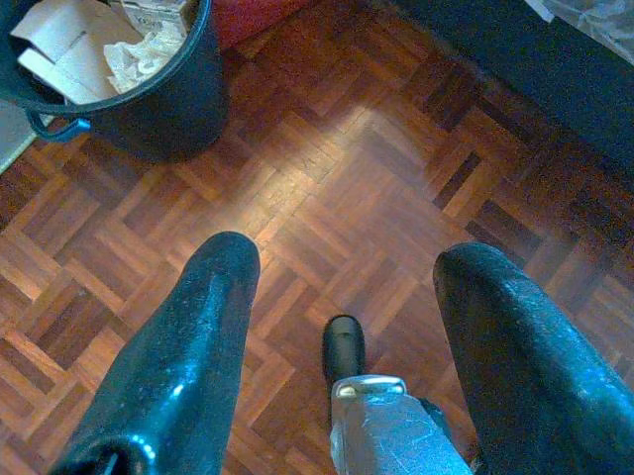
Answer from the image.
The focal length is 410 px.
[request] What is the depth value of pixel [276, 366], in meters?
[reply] Approximately 0.659 m
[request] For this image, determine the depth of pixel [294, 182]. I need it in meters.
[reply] Approximately 0.703 m
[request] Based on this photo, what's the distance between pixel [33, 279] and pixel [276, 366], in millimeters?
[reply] Approximately 440 mm
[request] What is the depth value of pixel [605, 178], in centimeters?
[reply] Approximately 71.2 cm
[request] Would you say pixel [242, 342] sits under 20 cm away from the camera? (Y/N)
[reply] Y
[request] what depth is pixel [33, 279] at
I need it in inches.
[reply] Approximately 26.8 in
